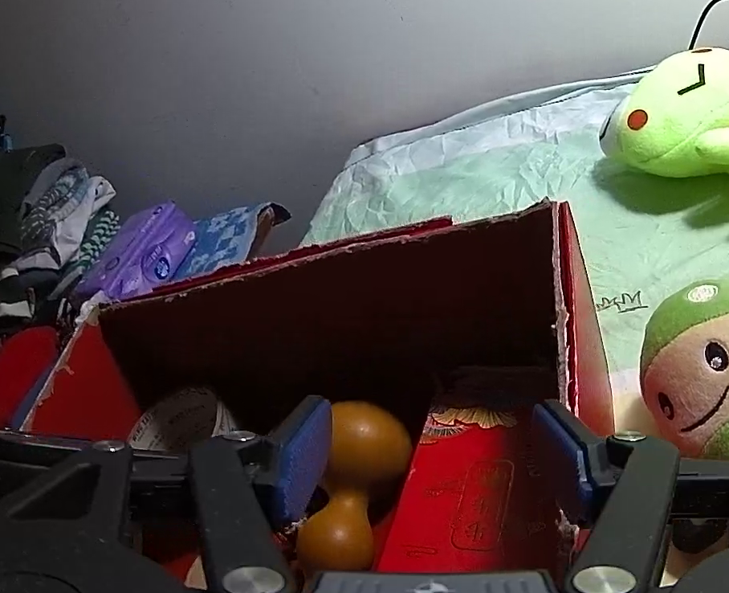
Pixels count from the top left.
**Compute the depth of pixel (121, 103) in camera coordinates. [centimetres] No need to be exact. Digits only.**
77

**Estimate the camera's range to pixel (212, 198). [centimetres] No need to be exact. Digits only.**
84

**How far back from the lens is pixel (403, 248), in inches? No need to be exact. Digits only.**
11

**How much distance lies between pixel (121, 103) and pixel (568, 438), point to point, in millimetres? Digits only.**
820

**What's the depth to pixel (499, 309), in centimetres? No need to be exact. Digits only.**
28

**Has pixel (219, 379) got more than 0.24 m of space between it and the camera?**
yes

